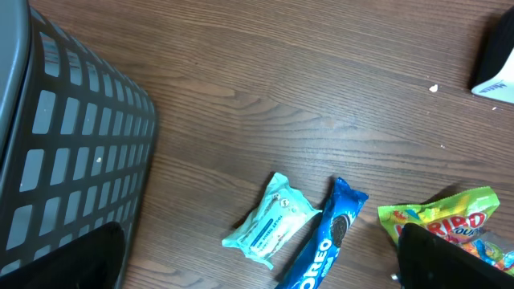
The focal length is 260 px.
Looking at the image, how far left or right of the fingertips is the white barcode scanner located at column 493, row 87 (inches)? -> Right: 12.1 inches
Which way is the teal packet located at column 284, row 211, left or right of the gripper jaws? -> Right
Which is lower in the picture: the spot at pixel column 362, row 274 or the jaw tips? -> The spot at pixel column 362, row 274
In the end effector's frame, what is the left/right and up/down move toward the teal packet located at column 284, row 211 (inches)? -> Right: 1.4 inches; down: 6.5 inches
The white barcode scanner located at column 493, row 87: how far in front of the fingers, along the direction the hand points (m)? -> 0.265 meters
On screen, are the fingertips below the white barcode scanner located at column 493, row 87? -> Yes
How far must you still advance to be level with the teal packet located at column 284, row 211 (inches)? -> 8.3 inches
